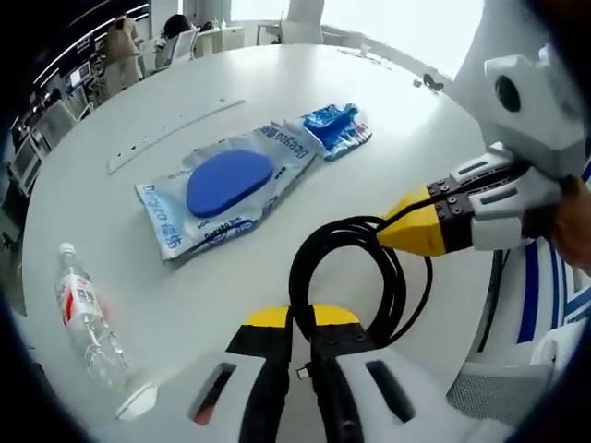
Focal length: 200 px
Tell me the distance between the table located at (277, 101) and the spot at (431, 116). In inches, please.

21.0 inches

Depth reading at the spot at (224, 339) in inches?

5.4 inches

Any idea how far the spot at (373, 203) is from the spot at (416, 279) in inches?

4.3 inches

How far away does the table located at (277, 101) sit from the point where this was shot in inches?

13.1 inches

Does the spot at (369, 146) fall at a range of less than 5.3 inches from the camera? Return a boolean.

false

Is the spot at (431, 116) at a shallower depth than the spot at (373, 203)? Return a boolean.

false

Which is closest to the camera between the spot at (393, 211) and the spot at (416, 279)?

the spot at (393, 211)

